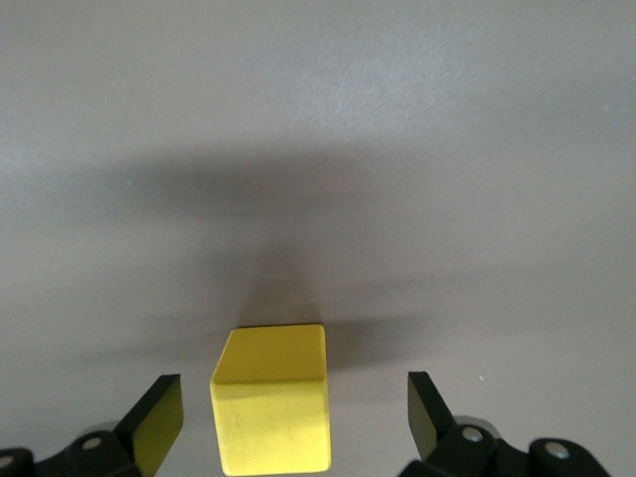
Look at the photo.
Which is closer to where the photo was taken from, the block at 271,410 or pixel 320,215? The block at 271,410.
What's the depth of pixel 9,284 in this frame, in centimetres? 19.9 cm.
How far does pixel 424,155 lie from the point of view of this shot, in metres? 0.184 m.
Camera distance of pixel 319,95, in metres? 0.176 m.
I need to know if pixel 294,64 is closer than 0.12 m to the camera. Nope.
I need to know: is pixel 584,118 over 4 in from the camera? Yep.
